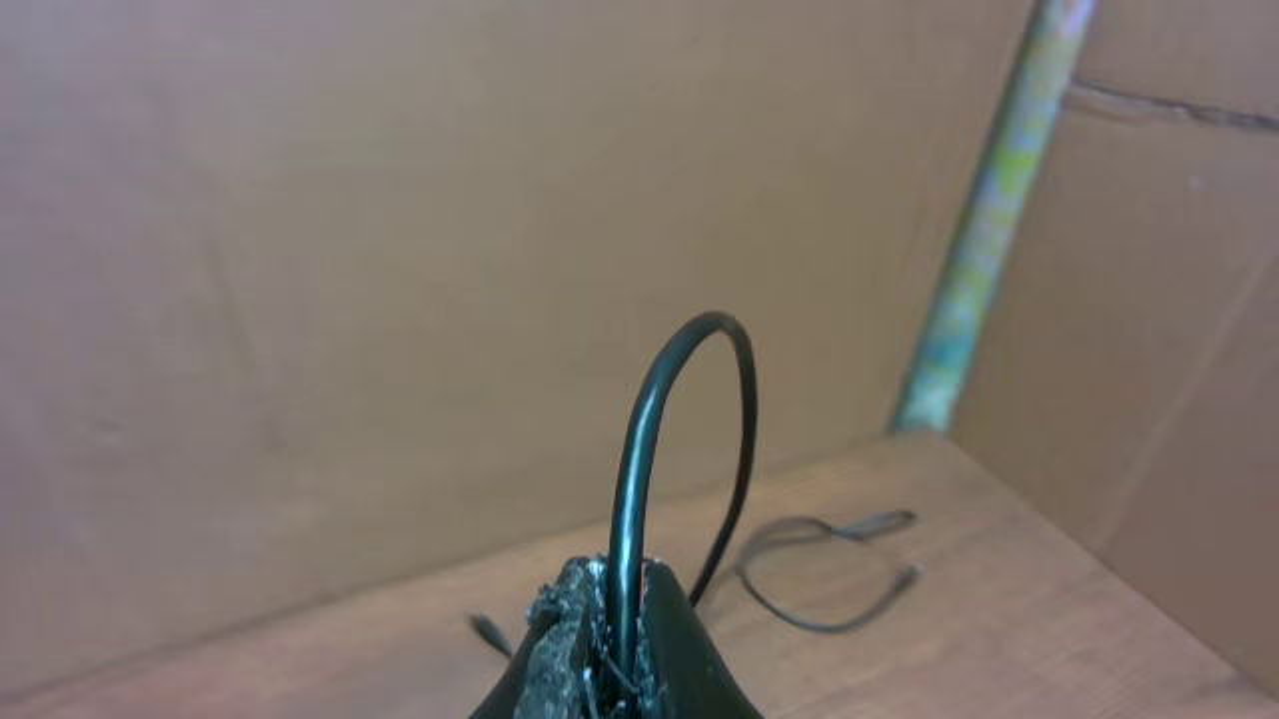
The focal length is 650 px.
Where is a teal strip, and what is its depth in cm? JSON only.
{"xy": [1014, 136], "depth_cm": 66.6}
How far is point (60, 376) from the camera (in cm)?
42.7
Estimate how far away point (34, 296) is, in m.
0.40
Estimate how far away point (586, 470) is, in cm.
66.1
